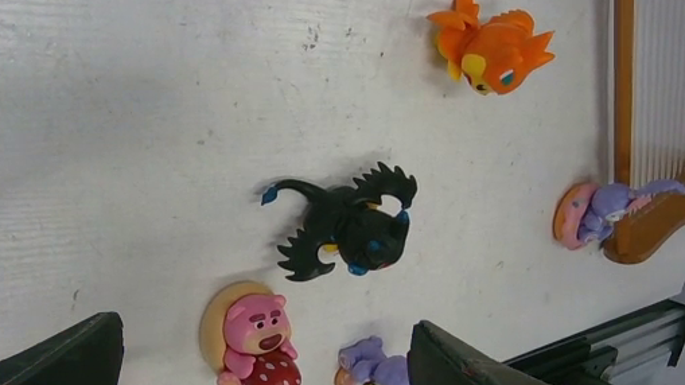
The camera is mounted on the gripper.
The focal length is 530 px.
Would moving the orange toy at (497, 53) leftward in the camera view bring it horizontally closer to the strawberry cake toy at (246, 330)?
yes
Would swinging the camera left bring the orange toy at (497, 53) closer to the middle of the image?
no
